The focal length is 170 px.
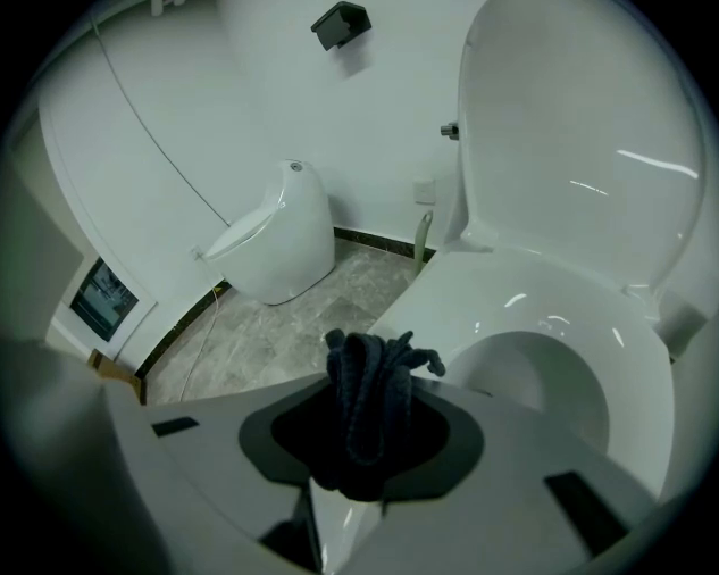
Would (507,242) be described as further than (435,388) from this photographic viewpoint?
Yes

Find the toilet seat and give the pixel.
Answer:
(541, 298)

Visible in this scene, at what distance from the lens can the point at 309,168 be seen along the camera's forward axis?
671 mm

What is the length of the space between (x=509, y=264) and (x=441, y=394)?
17.5 cm

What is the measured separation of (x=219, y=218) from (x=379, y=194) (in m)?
1.223

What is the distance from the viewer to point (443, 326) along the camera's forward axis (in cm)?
15.6

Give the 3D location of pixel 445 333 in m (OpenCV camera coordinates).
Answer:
(0.084, 0.045, 0.154)

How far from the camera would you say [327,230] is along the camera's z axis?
835mm

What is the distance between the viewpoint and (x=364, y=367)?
8.9 cm

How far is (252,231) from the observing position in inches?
24.09

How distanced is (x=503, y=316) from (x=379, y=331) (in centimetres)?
13.4

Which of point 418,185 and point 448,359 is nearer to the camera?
point 448,359

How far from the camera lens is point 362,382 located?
8.2 cm

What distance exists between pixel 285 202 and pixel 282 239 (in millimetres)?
153

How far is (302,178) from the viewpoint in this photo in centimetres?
64.7

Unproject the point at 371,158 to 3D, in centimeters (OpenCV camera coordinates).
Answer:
(5.2, -55.7, 64.0)

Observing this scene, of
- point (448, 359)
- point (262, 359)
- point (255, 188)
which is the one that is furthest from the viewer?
point (255, 188)

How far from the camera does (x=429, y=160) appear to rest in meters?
0.492
